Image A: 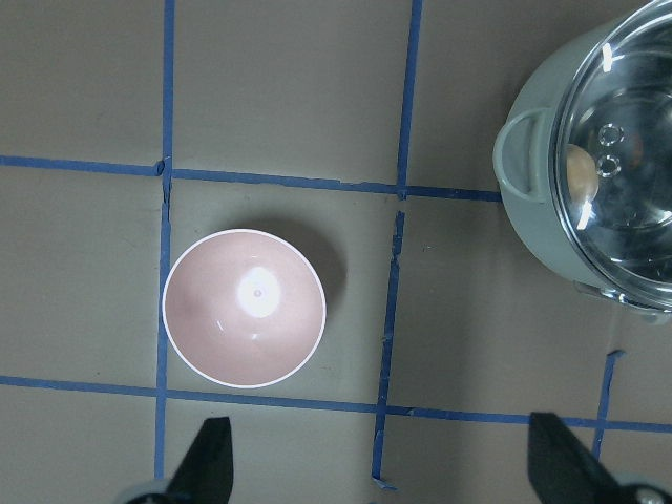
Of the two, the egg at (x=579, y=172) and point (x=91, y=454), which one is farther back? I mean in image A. point (x=91, y=454)
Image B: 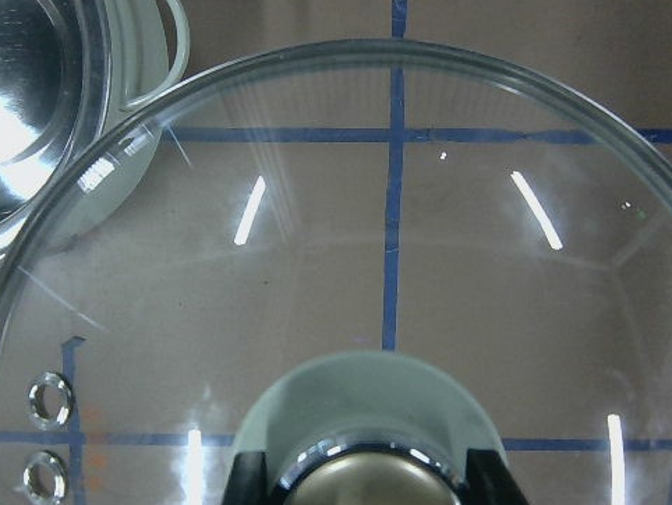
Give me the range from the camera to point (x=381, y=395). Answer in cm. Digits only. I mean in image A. 52.5
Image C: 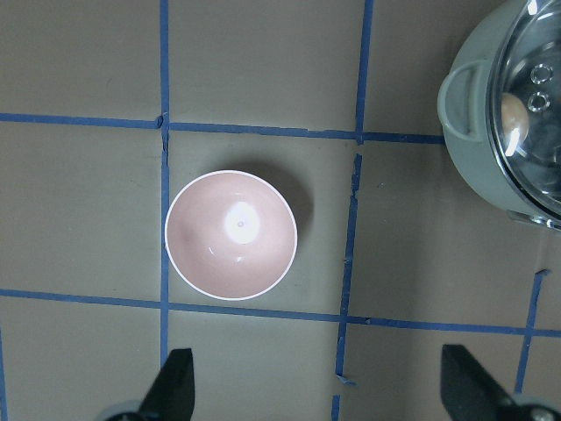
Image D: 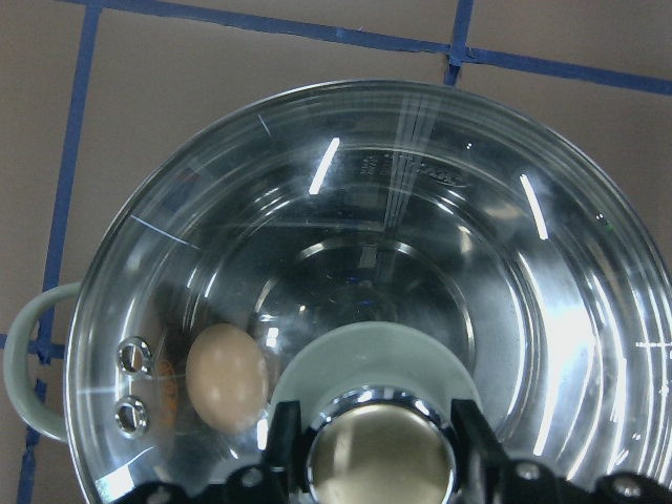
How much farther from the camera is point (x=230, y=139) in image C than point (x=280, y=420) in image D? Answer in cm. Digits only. 36.0
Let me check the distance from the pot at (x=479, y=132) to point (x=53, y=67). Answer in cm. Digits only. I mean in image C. 48.8
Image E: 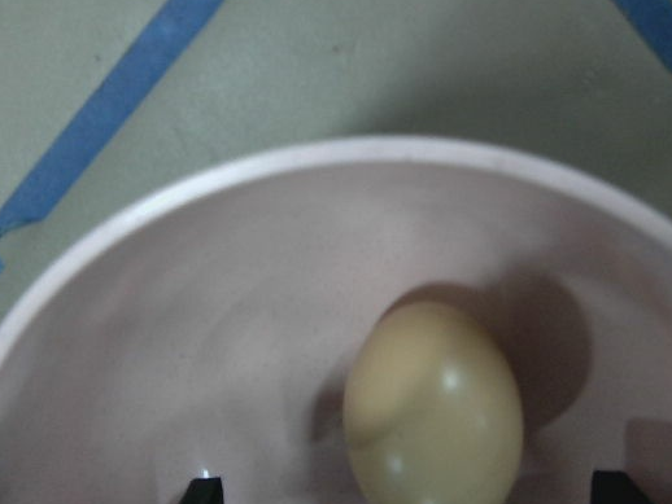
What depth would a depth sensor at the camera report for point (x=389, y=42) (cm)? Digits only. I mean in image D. 32.3
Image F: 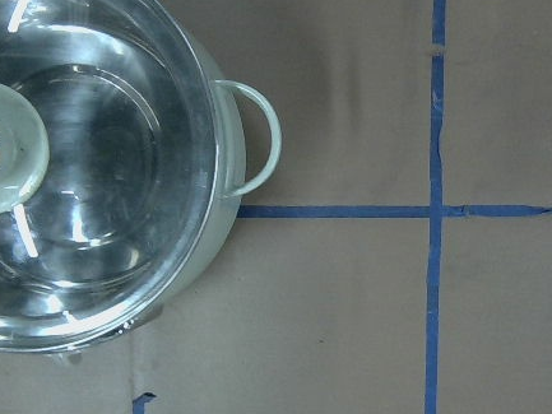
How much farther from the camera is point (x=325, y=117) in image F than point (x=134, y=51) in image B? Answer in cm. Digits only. 14.2
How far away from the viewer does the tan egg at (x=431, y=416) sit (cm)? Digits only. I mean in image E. 13.2
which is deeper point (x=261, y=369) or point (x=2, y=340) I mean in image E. point (x=261, y=369)
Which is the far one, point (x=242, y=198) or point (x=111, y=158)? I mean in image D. point (x=111, y=158)
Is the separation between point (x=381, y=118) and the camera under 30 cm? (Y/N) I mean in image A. N
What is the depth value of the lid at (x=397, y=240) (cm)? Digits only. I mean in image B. 47.1
